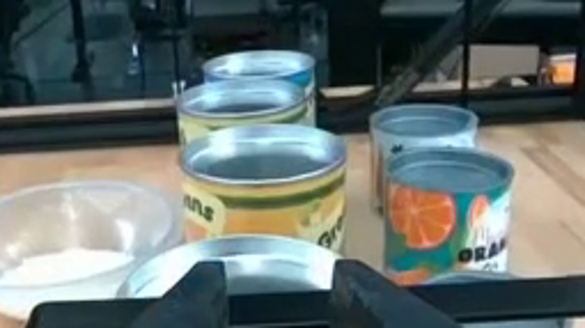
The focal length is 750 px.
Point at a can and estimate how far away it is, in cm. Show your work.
Location: (262, 170)
Edge pixels: (184, 189), (345, 189)
Span in the image = 345 - 184 = 161 px
Actual span ≈ 6.1 cm
Depth = focal length * actual span / span in the image = 750 * 6.1 / 161 = 28.4 cm
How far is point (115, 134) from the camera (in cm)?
77.7
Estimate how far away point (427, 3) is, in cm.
108.7
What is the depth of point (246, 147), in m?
0.311
